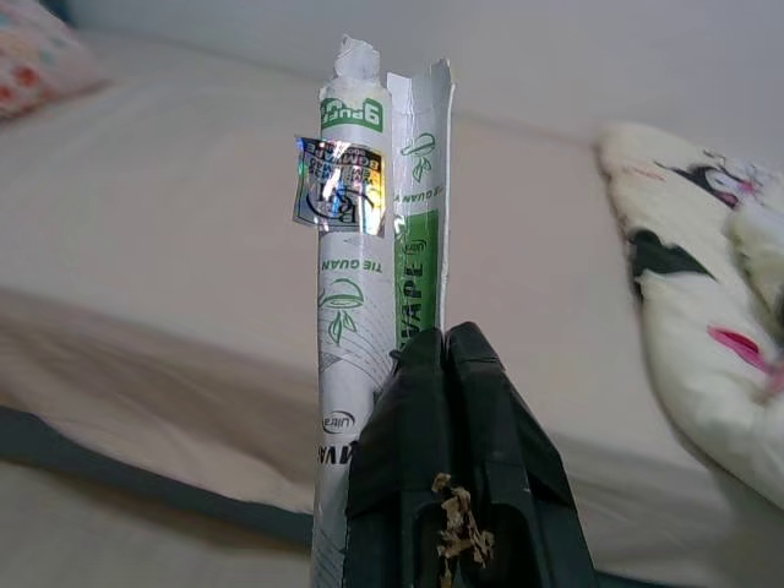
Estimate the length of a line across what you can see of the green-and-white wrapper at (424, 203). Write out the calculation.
Actual span ≈ 1.4 cm
Opposite edges: (394, 204), (448, 203)
Span in pixels = √((448 - 394)² + (204 - 203)²) = 54 px
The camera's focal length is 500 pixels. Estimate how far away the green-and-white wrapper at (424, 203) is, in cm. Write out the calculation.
Distance from the camera = focal length · actual span / span in pixels = 500 · 1.4 / 54 = 13.0 cm
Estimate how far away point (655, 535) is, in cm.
49.9
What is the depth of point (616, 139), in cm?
98.0
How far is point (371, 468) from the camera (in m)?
0.07
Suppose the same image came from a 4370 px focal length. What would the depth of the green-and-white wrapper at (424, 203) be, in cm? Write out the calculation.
Distance from the camera = focal length · actual span / span in pixels = 4370 · 1.4 / 54 = 113.3 cm
